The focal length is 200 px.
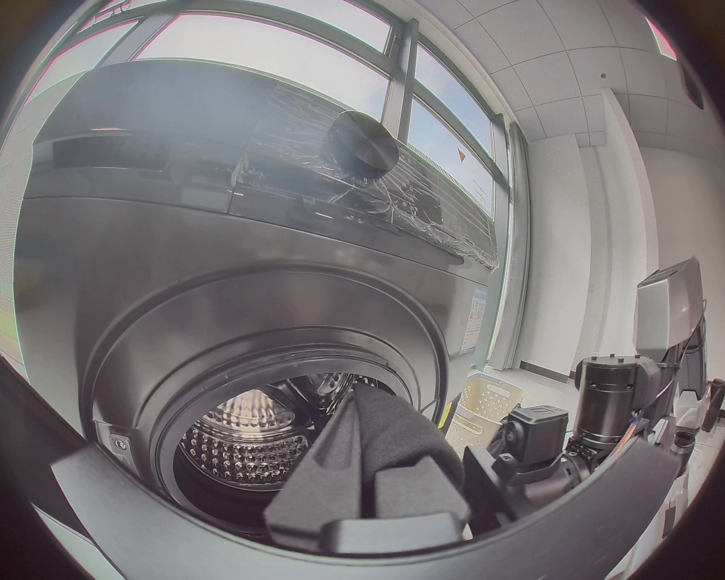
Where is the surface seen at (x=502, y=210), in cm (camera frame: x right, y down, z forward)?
(146.5, -83.0, 168.9)

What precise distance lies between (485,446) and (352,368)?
61.4 centimetres

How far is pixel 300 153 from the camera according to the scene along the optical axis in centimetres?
10.8

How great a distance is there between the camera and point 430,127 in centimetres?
106.3

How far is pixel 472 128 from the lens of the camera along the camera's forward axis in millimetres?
1328

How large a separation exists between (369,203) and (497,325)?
216.1 cm

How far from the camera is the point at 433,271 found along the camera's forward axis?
20.6 cm

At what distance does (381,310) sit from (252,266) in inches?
4.64

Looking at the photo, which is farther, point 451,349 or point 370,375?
point 451,349

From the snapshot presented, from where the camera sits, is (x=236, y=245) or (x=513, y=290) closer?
(x=236, y=245)

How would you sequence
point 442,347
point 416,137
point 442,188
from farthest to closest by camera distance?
point 416,137 > point 442,347 > point 442,188

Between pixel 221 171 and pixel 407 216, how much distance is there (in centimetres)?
14.4

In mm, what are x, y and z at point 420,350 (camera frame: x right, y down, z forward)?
(72, 73, 229)

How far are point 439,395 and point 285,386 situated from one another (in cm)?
35.6

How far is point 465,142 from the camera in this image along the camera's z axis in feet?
4.202

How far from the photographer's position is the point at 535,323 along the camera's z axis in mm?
1672

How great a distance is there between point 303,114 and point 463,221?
0.212 metres

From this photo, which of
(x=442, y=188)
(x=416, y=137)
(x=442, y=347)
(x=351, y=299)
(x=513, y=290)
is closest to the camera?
(x=351, y=299)

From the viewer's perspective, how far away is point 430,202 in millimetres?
186

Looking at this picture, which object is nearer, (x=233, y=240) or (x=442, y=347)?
(x=233, y=240)

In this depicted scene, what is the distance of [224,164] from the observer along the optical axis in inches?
3.45

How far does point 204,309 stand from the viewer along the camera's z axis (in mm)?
104

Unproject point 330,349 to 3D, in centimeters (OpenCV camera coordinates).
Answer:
(-2.6, 5.0, 16.1)
